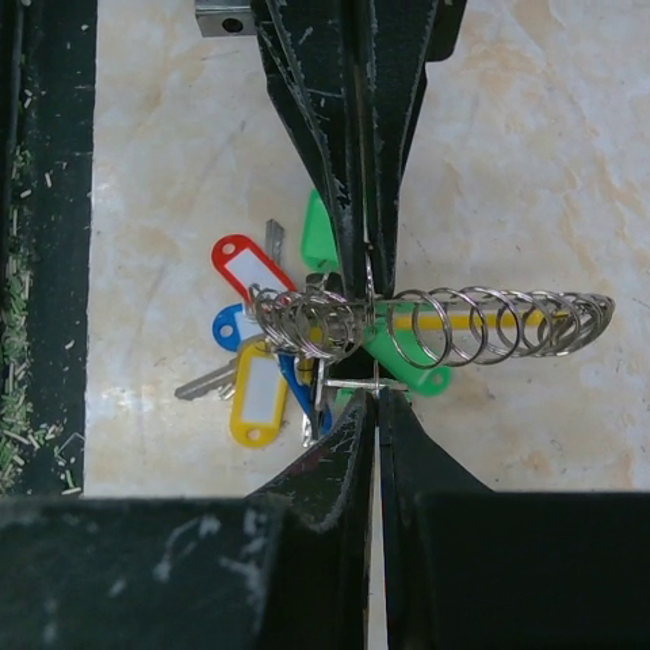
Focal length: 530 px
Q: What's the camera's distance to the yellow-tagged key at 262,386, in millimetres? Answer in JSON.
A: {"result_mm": 242}
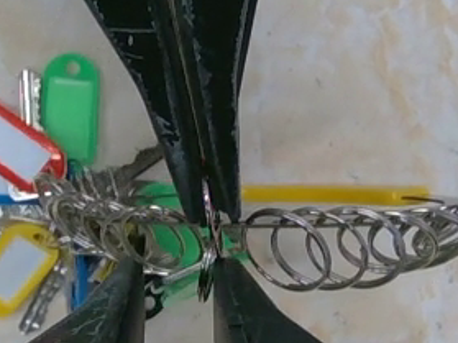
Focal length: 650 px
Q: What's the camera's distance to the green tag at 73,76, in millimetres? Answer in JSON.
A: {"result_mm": 256}
